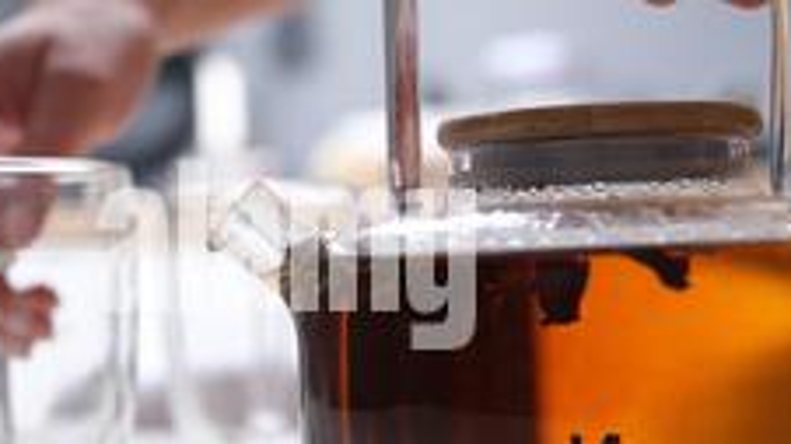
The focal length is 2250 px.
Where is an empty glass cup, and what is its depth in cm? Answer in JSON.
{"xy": [5, 333], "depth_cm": 70.9}
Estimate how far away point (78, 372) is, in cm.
68.8
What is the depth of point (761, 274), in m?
0.53
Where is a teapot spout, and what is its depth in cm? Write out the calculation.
Location: (274, 225)
Opposite edges: (208, 242), (351, 201)
Size in pixels = sqrt((351 - 208)**2 + (242 - 201)**2) = 149 px
Physical size ~ 4.0 cm
Depth = focal length * physical size / size in pixels = 2250 * 4.0 / 149 = 60.4 cm
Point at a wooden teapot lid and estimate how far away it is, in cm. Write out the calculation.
Location: (603, 124)
Opposite edges: (442, 131), (761, 117)
Size in pixels = sqrt((761 - 442)**2 + (131 - 117)**2) = 319 px
Physical size ~ 7.8 cm
Depth = focal length * physical size / size in pixels = 2250 * 7.8 / 319 = 55.0 cm
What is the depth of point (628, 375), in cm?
52.3
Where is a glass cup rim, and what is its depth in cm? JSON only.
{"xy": [5, 173], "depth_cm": 65.1}
